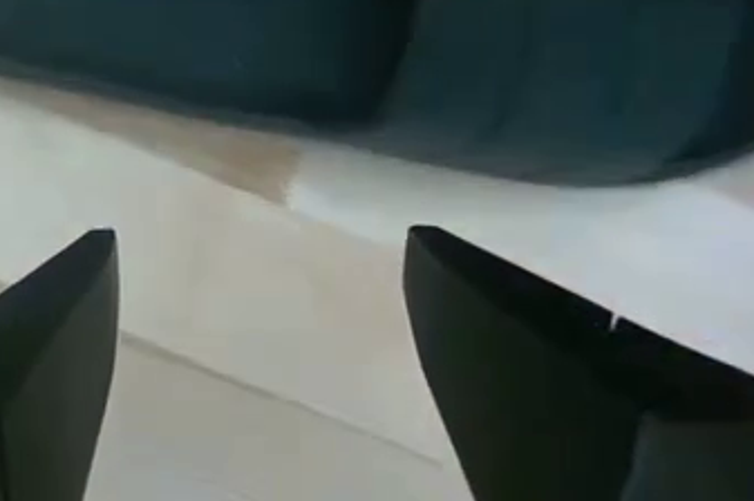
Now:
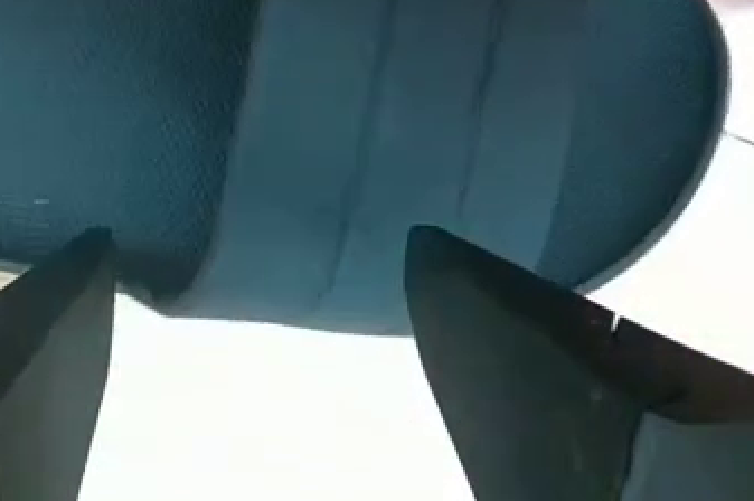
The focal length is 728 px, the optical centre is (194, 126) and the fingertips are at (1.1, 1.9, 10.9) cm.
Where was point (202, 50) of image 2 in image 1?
out of view
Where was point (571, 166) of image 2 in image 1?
[748, 21]
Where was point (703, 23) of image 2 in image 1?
out of view
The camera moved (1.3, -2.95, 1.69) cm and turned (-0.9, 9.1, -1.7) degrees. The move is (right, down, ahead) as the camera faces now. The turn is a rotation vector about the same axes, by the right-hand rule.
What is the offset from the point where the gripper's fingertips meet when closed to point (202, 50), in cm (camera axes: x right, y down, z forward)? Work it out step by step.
In image 1: out of view, so can't triangulate
Estimated depth: about 13.9 cm
Right of the camera = (x - centre x) * depth / focal length = (202 - 194) * 13.9 / 728 = 0.2 cm
Down from the camera = (y - centre y) * depth / focal length = (50 - 126) * 13.9 / 728 = -1.5 cm
From the fingertips = (right, down, depth) - fingertips = (0.2, -1.5, 13.9) - (1.1, 1.9, 10.9) = (-0.9, -3.4, 3.0) cm
Would closing now pinch that exact spot? no
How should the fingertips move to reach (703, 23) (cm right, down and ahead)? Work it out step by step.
In image 1: out of view, so can't triangulate
Estimated depth: about 16.3 cm
Right of the camera = (x - centre x) * depth / focal length = (703 - 194) * 16.3 / 728 = 11.4 cm
Down from the camera = (y - centre y) * depth / focal length = (23 - 126) * 16.3 / 728 = -2.3 cm
From the fingertips = (right, down, depth) - fingertips = (11.4, -2.3, 16.3) - (1.1, 1.9, 10.9) = (10.3, -4.2, 5.4) cm
Would closing now pinch that exact spot? no
